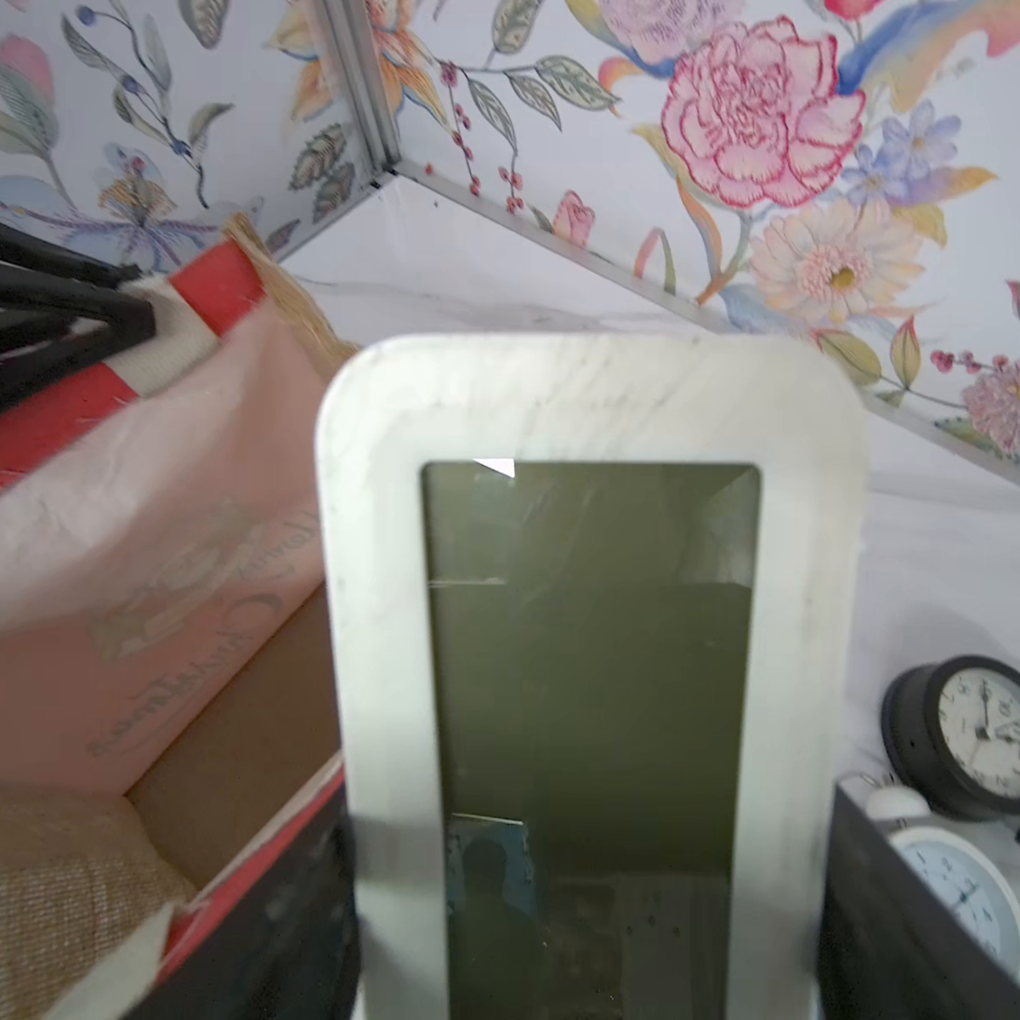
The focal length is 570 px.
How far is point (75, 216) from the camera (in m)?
0.494
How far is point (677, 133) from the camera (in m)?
0.474
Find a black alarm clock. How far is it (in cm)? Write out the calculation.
Pixel: (974, 731)
Endpoints: (958, 819), (1015, 670)
Size in pixels = sqrt((1015 - 958)^2 + (819 - 670)^2) = 160 px
Actual size ≈ 8.9 cm
Distance from the camera = focal length * actual size / size in pixels = 570 * 8.9 / 160 = 31.7 cm
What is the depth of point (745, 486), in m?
0.068
